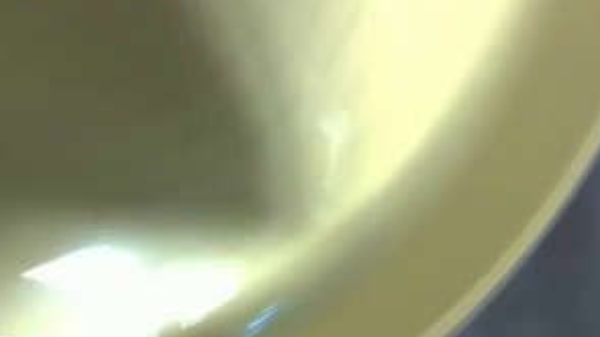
real distance the surface at (82, 164) to the surface at (543, 97):
3.5 inches
far object the surface at (223, 291) vs the surface at (576, 258):
the surface at (576, 258)
depth at the surface at (213, 11):
4.1 inches
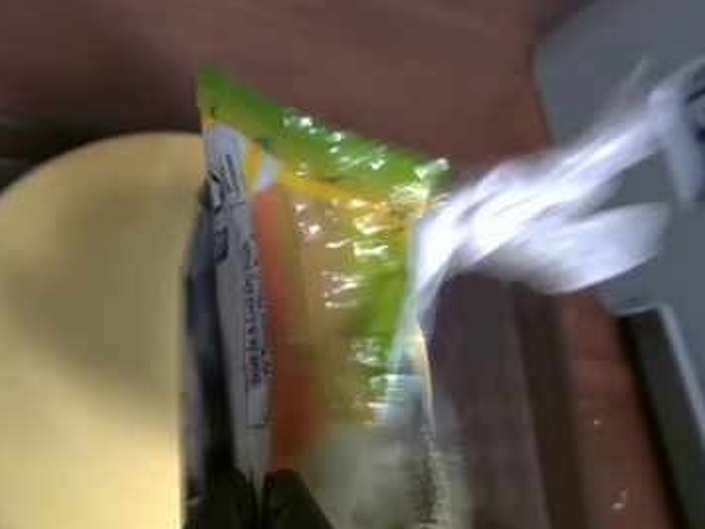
real distance the surface at (416, 139) to the surface at (0, 448):
9.3 inches
far object the surface at (500, 278) vs the surface at (0, 448):
the surface at (500, 278)
depth at the surface at (692, 78):
12.8 inches
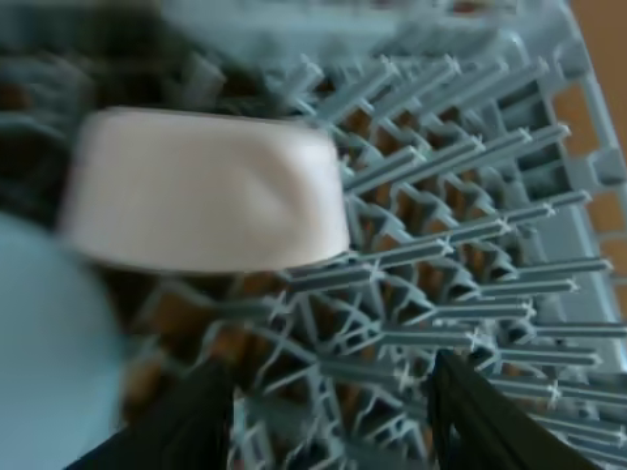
real distance the surface at (99, 94) to the surface at (571, 45):
14.0 inches
far object the surface at (425, 311) vs the surface at (191, 77):
the surface at (425, 311)
depth at the surface at (85, 346):
6.0 inches
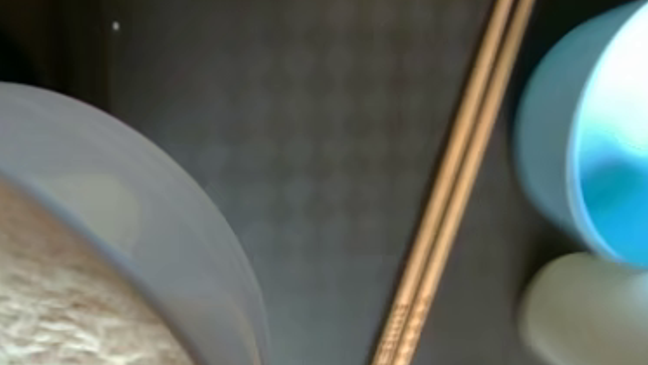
real distance the surface at (282, 188) to the surface at (233, 94):
1.7 inches
depth at the surface at (396, 167):
10.1 inches
